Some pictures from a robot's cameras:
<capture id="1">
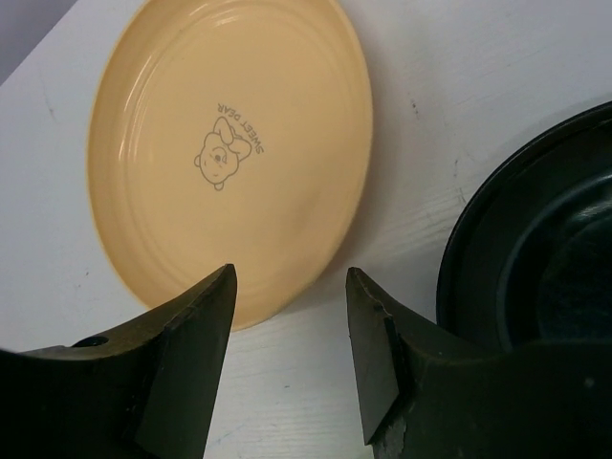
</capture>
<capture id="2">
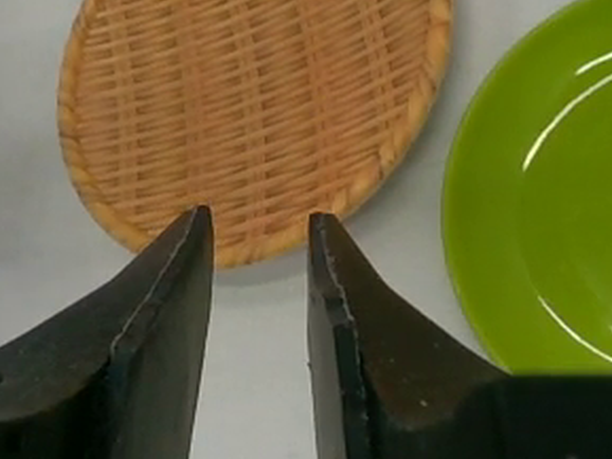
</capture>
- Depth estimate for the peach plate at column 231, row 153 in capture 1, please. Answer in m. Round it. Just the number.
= 0.22
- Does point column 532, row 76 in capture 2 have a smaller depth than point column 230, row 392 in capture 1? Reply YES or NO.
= NO.
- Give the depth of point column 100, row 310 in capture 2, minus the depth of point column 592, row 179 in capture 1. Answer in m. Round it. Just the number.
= -0.03
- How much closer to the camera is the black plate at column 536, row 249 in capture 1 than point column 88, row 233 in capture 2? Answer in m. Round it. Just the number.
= 0.22
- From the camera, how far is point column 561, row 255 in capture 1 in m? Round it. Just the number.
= 0.14
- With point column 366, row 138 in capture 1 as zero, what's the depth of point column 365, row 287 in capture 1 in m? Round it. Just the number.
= -0.06
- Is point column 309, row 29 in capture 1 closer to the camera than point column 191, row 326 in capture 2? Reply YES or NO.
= NO.
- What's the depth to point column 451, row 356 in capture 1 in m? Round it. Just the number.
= 0.06
